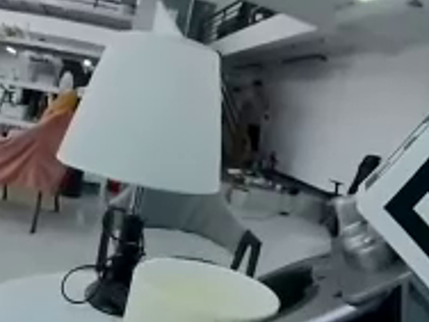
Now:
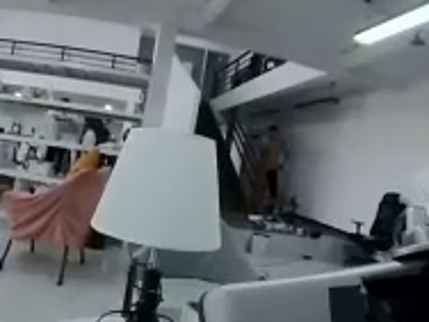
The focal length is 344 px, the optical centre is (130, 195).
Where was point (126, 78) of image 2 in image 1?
[108, 19]
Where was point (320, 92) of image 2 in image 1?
[308, 48]
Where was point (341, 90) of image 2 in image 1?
[329, 47]
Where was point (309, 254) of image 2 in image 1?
[286, 210]
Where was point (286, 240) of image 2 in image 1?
[264, 195]
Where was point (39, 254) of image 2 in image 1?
[12, 201]
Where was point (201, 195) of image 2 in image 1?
[201, 122]
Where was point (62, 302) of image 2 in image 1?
[35, 251]
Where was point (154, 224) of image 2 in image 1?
[137, 159]
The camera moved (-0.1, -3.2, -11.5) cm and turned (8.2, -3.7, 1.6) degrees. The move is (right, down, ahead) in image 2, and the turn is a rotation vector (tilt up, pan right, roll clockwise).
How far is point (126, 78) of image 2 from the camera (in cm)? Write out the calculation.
Match in image 1: (108, 19)
Lens distortion: too large to triangulate
Depth by eye ≈ 356.6 cm
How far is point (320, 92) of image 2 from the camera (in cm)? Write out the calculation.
Match in image 1: (308, 48)
Lens distortion: too large to triangulate
Depth by eye ≈ 512.3 cm
